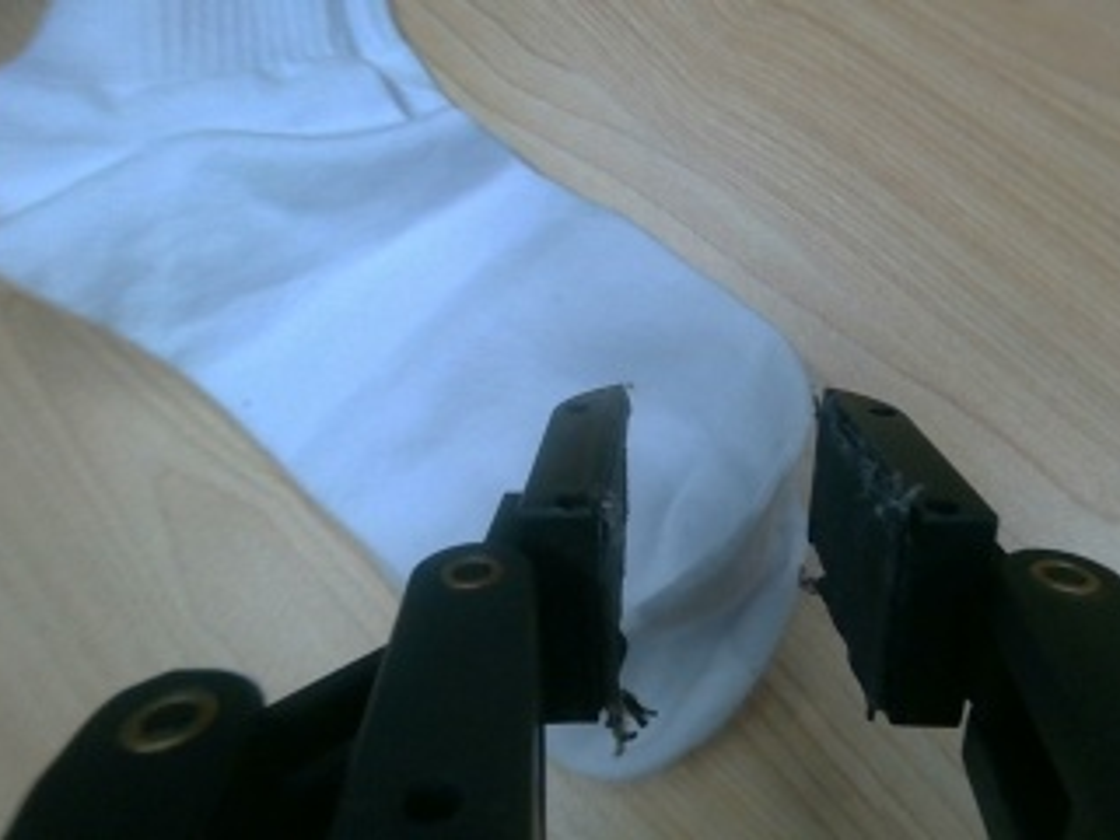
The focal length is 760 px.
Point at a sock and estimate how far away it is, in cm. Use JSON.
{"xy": [246, 201], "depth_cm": 17.0}
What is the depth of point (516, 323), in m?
0.163
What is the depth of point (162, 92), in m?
0.178
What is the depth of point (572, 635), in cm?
7.7
